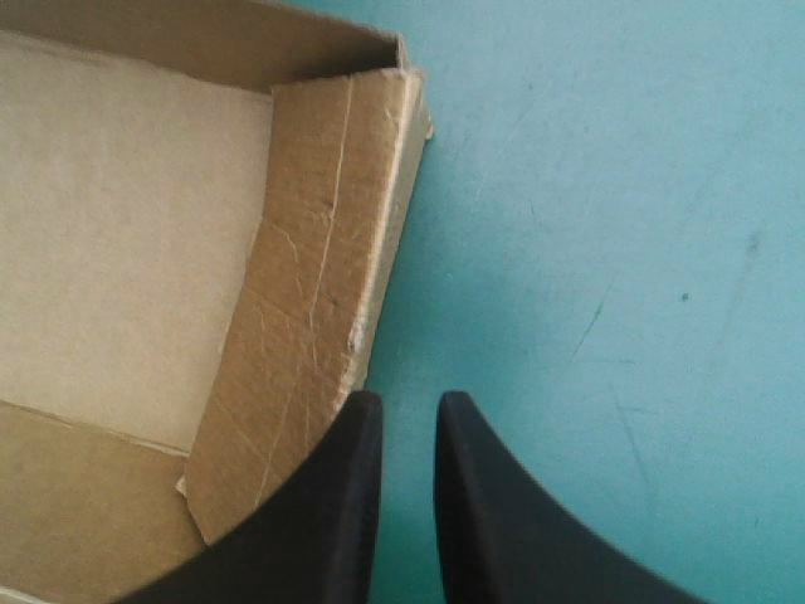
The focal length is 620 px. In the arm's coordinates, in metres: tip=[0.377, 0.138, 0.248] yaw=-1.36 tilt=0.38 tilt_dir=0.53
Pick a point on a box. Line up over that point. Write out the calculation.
Box: at (210, 156)
Spot straight below the gripper: (446, 343)
Offset right in the picture: about -0.110 m
Offset up in the picture: about 0.084 m
Picture right, in the arm's axes = (cos(yaw), sin(yaw)) = (cos(-1.36), sin(-1.36)) = (0.209, -0.978)
Picture up, in the arm's axes = (-sin(yaw), cos(yaw)) = (0.978, 0.209)
Move = offset right * picture right + offset up * picture up = -0.110 * (0.209, -0.978) + 0.084 * (0.978, 0.209) = (0.059, 0.125) m
Target = tip + move = (0.377, 0.138) + (0.059, 0.125) = (0.436, 0.263) m
Distance to move = sqrt(0.059^2 + 0.125^2) = 0.138 m
Lined up before the move (within 0.02 m)? 0.138 >= 0.02, so no
